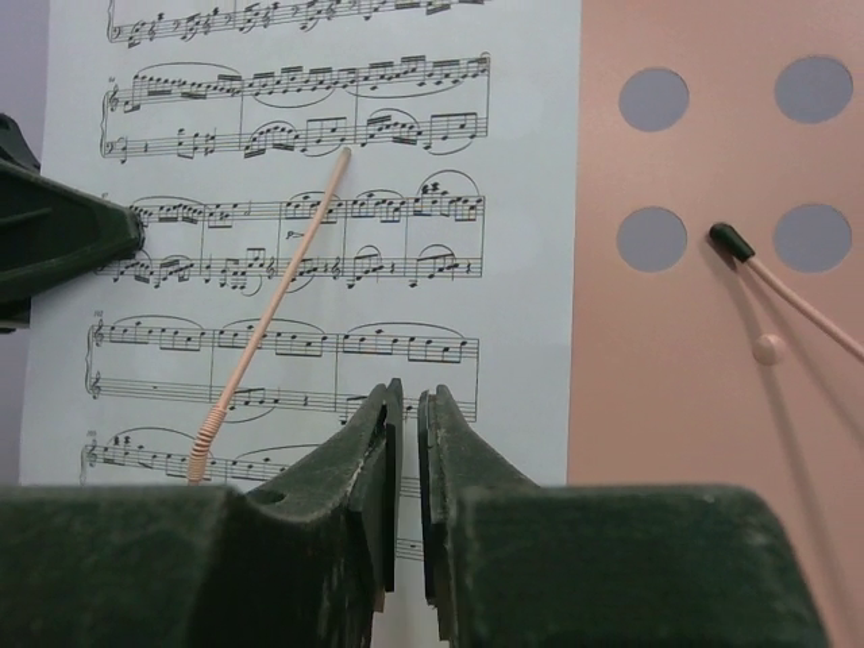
sideways offset the printed sheet-music page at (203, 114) vs gripper
Give it in centimeters. Don't use digits.
eight centimetres left
What is the depth gap between the gripper fingertips and the printed sheet-music page, along the approach direction only, in centimeters? Don't use digits.
ten centimetres
